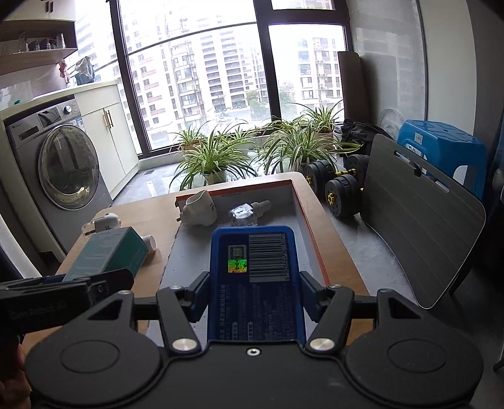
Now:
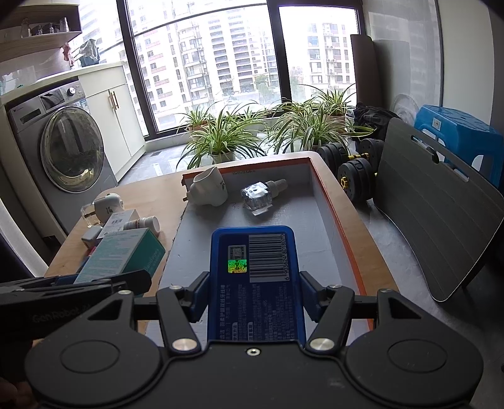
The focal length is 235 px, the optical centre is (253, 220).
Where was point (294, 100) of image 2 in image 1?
[284, 118]
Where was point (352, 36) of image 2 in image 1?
[339, 53]
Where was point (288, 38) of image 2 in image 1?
[277, 56]
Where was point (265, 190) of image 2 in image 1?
[251, 211]
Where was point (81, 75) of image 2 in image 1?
[76, 93]
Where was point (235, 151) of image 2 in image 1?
[226, 170]
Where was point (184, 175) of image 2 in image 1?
[177, 197]
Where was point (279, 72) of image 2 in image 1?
[269, 90]
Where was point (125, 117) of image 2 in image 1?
[120, 136]
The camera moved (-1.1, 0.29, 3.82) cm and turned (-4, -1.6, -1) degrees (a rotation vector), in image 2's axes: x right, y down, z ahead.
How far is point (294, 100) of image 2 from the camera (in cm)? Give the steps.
In image 1: (284, 118)
Lens distortion: too large to triangulate
Depth ≈ 172.3 cm
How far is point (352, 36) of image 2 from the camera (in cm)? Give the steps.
In image 1: (339, 53)
Lens distortion: too large to triangulate
Depth ≈ 114.7 cm
